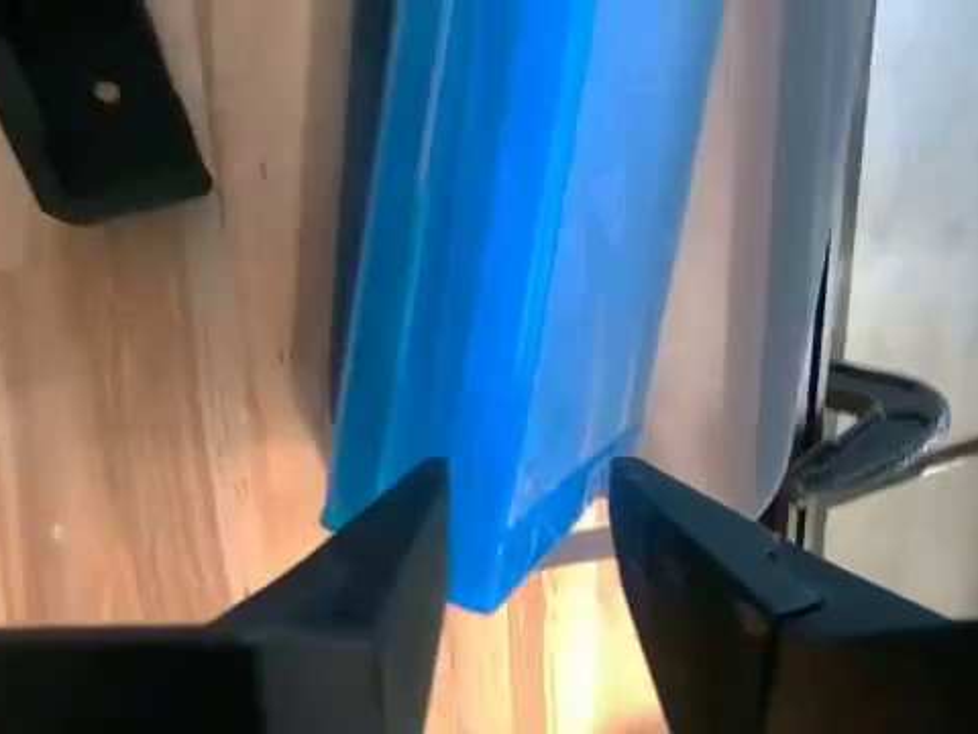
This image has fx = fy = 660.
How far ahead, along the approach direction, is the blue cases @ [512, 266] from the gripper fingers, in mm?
9mm
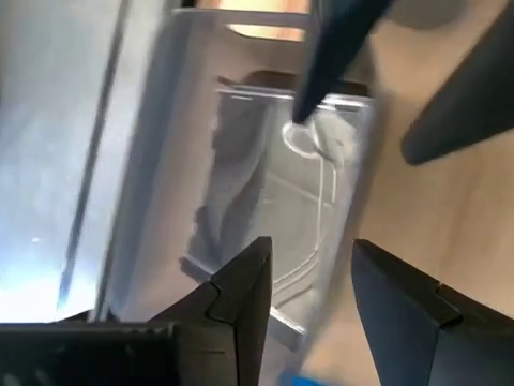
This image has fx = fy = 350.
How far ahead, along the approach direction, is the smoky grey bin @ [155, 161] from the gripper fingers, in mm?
216mm
